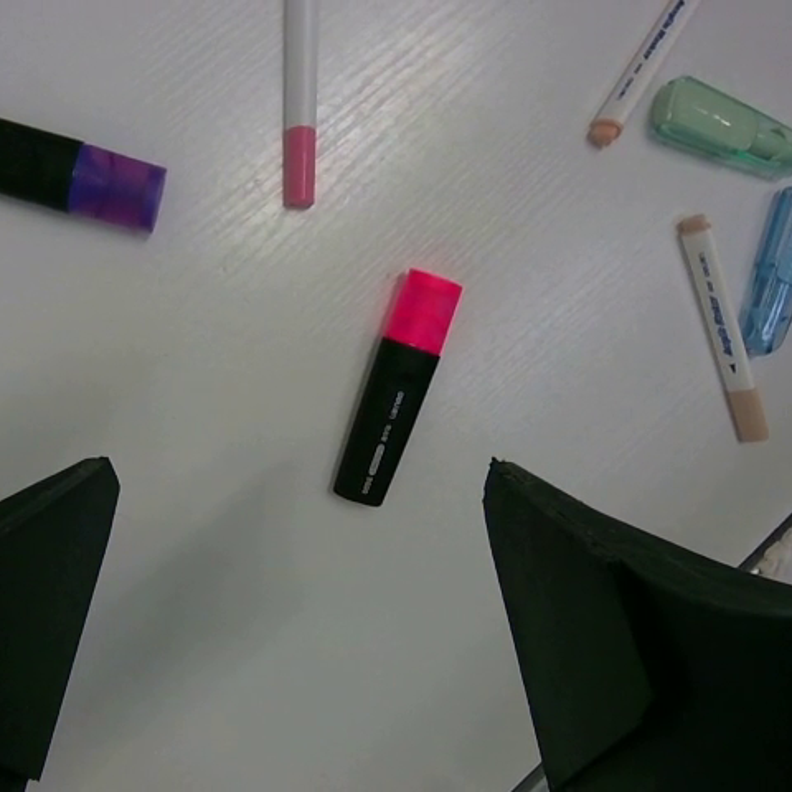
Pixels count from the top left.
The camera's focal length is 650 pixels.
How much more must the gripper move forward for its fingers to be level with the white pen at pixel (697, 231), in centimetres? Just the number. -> 17.7
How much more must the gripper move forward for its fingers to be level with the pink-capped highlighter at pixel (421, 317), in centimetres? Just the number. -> 12.1
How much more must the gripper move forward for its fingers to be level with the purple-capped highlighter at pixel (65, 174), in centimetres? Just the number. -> 13.4
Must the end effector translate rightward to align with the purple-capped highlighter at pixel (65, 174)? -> nope
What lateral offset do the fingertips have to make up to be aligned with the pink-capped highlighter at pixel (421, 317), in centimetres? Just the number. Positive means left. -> -5.0
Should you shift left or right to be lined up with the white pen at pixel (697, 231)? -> right
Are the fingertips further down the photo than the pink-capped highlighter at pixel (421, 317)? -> yep
